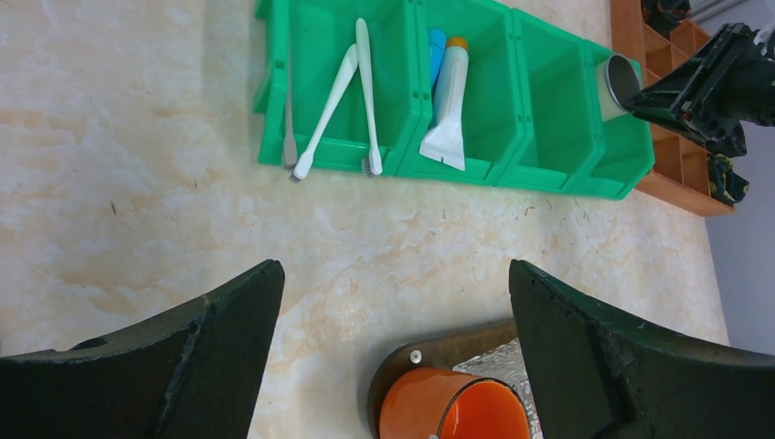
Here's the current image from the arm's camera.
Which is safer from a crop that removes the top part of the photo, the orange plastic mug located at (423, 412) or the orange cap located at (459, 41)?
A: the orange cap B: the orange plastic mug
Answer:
B
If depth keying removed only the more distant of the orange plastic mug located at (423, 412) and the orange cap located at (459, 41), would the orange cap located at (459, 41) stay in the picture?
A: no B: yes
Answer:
A
